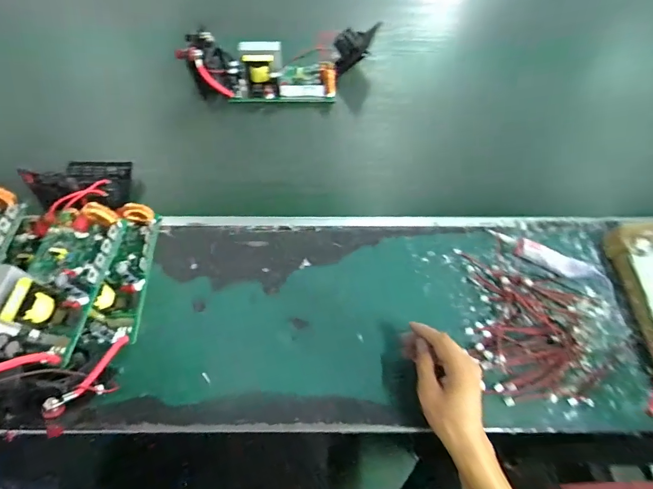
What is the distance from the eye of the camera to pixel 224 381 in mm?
487

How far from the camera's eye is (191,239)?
0.566 m

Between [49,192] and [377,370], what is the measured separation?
50.6 centimetres

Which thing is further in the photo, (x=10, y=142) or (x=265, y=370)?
(x=10, y=142)

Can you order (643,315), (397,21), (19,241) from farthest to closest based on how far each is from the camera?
1. (397,21)
2. (19,241)
3. (643,315)

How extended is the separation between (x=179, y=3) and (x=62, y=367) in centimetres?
131.2

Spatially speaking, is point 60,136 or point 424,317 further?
point 60,136

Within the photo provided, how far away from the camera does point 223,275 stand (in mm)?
547

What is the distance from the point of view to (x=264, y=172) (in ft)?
2.921

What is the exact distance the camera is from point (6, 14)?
1.209 meters

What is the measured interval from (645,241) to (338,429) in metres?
0.483

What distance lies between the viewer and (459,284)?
0.536m

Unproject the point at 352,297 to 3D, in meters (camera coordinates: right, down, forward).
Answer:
(0.035, 0.072, 0.537)

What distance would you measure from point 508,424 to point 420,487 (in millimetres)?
219

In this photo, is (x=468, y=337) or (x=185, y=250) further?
(x=185, y=250)

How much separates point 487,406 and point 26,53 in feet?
5.364

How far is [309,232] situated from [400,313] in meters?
0.173

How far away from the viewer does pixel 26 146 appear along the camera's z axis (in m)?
1.374

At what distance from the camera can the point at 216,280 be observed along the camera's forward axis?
543mm

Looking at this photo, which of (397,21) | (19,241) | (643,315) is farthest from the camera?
(397,21)

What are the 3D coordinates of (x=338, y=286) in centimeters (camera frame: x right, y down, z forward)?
(1.6, 5.8, 54.6)

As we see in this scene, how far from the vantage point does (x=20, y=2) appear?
1212 millimetres

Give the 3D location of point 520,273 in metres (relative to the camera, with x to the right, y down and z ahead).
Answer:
(0.267, 0.040, 0.545)
